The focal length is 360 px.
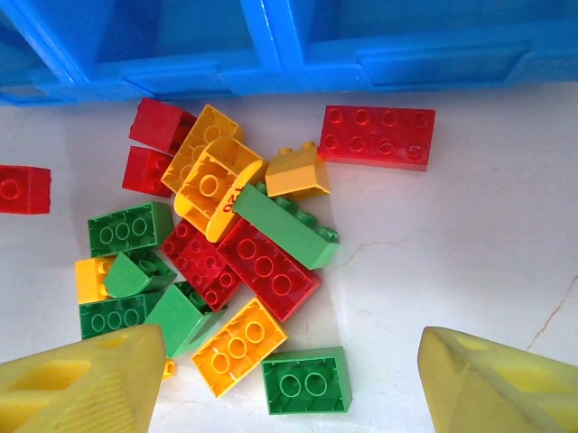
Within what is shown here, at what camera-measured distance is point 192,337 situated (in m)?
0.231

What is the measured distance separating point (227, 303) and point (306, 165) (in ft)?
0.376

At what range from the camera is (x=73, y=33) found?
224 millimetres

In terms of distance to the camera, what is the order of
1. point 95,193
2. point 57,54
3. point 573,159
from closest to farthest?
point 573,159, point 57,54, point 95,193

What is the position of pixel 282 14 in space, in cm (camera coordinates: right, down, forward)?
(-0.2, -9.4, 16.3)

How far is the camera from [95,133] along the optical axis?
1.013 feet

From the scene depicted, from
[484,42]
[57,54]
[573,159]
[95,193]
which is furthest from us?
[95,193]

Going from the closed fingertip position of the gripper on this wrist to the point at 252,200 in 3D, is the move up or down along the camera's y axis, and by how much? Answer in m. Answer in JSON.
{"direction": "up", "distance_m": 0.043}

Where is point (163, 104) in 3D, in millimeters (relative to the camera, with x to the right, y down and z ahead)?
(-86, -78, 246)

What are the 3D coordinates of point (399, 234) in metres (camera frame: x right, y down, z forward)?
(0.068, 0.011, 0.214)

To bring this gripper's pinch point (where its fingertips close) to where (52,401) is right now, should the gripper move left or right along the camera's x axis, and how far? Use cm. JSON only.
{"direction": "left", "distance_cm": 4.0}

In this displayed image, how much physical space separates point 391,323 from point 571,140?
0.459 ft

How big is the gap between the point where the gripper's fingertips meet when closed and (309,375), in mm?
126

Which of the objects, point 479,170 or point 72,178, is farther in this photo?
point 72,178

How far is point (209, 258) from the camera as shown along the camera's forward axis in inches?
9.23

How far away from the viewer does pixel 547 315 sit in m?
0.185

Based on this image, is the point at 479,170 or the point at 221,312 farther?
the point at 221,312

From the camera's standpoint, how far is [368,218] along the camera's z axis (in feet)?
0.727

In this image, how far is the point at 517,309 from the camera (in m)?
0.190

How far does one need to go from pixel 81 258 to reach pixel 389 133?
0.269m

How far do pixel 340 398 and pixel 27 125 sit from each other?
0.369m

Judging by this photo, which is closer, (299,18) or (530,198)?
(299,18)

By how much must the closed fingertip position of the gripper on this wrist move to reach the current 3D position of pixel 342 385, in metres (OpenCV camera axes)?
(0.030, 0.062, 0.106)

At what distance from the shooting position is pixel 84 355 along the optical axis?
73 millimetres

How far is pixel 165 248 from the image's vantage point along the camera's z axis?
0.812ft

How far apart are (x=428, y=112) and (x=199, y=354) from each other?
0.202 metres
